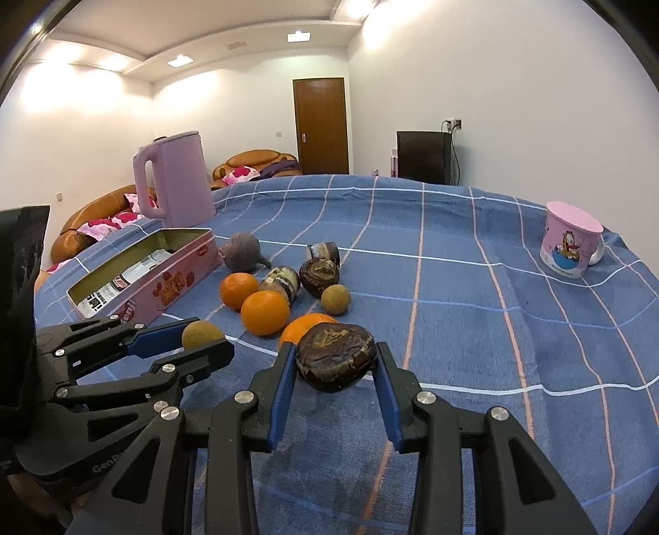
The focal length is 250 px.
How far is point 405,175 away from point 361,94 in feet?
7.058

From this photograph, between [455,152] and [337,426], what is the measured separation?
181.3cm

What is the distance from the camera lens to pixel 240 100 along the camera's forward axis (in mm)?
3234

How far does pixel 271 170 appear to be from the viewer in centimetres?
329.7

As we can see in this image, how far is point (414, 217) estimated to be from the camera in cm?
39.4

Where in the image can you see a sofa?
(97,213)

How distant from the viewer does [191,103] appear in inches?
119.50

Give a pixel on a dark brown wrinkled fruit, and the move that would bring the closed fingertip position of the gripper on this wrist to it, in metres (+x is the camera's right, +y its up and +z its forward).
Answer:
(336,355), offset (0.001, 0.007, -0.029)

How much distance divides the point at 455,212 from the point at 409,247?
0.437 ft

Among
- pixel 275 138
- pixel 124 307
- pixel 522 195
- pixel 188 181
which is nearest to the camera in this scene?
pixel 124 307

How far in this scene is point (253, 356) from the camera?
180mm

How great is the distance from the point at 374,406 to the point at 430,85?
2.187 meters

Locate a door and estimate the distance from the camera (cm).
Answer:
[321, 125], 375.1 cm

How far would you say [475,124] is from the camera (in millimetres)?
1121

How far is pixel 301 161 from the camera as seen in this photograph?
4.013 m

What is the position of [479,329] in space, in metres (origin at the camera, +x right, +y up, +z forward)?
(0.122, -0.039, 0.182)

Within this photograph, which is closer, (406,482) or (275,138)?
(406,482)

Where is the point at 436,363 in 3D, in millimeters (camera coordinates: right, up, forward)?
(73, -57, 162)

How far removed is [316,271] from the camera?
23.3 centimetres

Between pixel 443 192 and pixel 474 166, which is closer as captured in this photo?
pixel 443 192
